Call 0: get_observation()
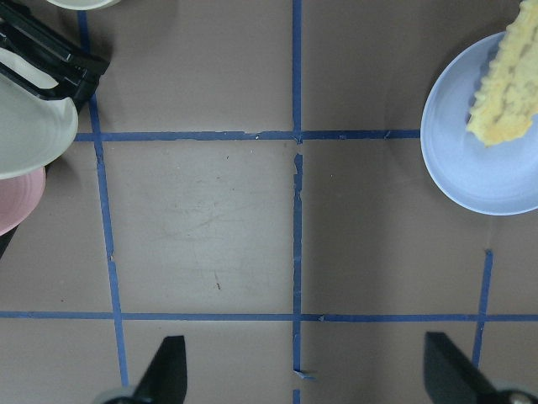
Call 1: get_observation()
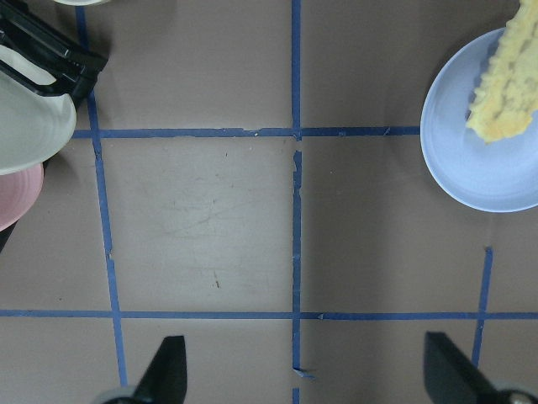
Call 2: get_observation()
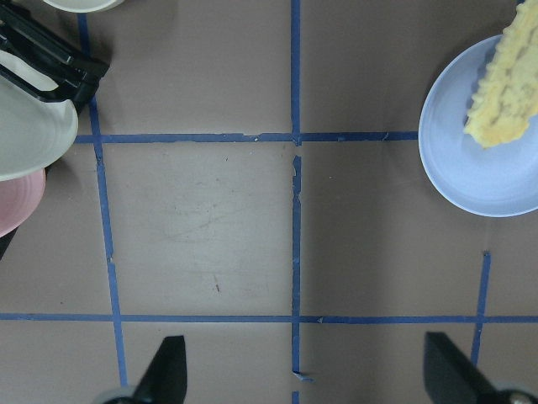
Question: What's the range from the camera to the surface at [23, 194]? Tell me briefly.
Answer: Close to 43.3 cm.

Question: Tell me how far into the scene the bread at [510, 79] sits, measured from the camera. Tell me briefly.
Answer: It's roughly 41.8 cm from the lens.

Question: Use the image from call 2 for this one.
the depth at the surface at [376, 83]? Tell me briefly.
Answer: The depth is 44.9 cm.

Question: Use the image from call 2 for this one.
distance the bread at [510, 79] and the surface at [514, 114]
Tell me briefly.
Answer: Looks like 3.9 cm.

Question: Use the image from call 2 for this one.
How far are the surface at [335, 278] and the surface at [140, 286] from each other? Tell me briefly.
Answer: Close to 26.0 cm.

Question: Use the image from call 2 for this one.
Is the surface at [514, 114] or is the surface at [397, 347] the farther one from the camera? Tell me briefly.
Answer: The surface at [397, 347] is farther.

